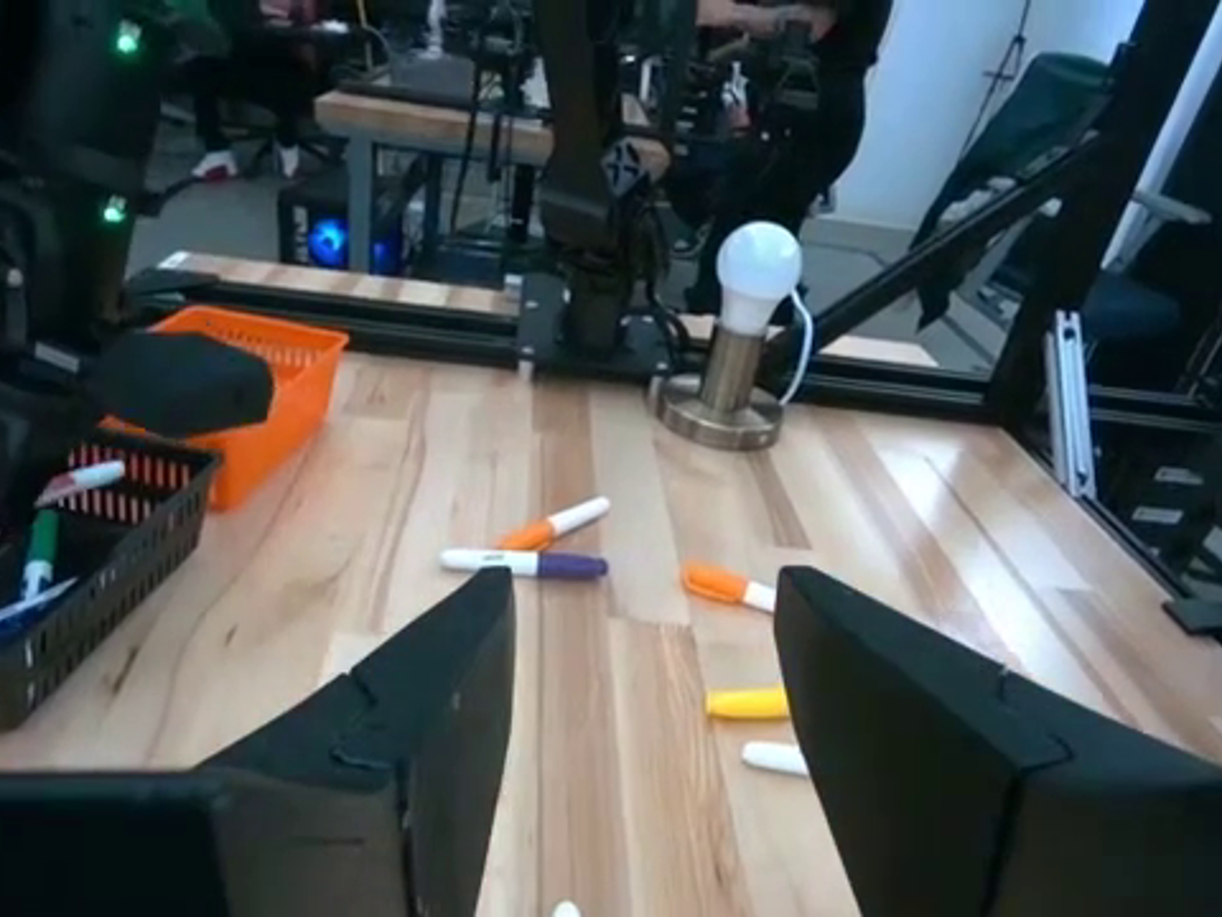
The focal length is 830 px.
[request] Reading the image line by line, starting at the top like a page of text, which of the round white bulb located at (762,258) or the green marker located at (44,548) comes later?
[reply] The green marker
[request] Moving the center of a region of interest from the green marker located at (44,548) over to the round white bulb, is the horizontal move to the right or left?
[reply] Right
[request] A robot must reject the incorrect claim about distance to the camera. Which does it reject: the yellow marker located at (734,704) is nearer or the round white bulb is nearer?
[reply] The round white bulb is nearer
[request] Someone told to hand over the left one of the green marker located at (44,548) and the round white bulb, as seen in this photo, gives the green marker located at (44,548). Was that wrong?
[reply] No
